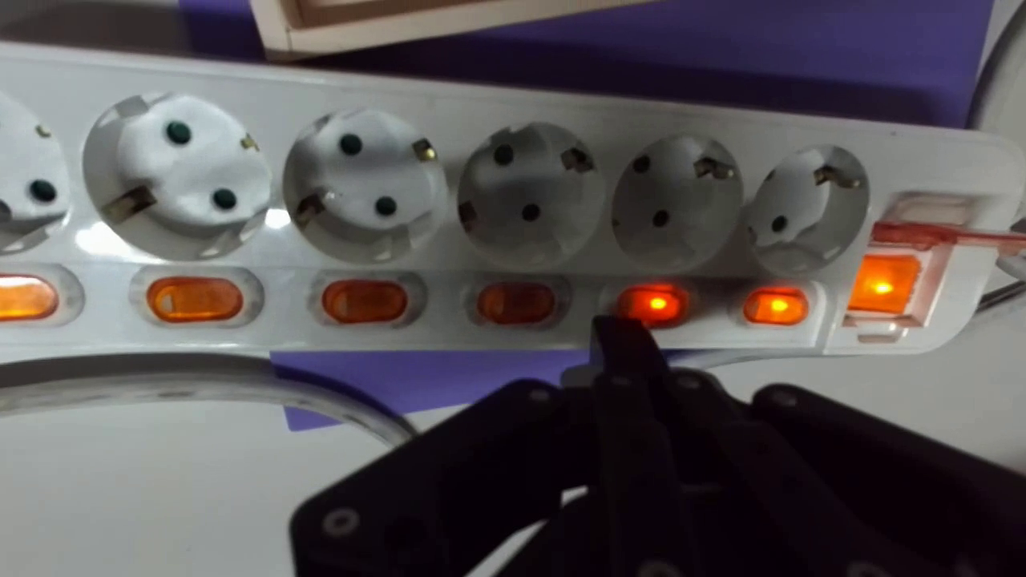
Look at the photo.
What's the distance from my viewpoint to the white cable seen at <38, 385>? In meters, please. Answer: 0.179
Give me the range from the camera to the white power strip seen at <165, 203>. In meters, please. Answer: 0.152
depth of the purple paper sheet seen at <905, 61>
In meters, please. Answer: 0.205
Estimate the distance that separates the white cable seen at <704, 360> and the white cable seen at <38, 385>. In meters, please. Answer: 0.218
